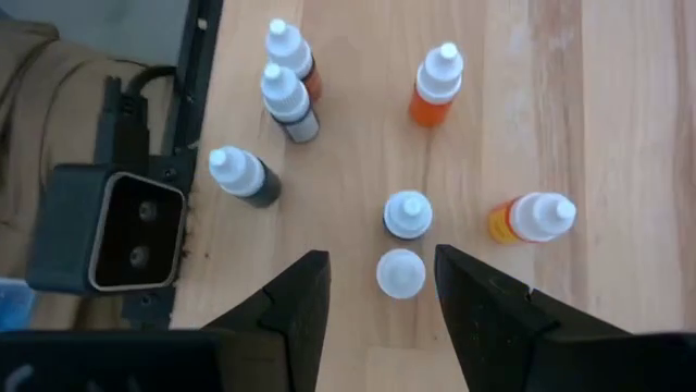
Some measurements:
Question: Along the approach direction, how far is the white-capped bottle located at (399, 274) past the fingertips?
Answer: About 0.8cm.

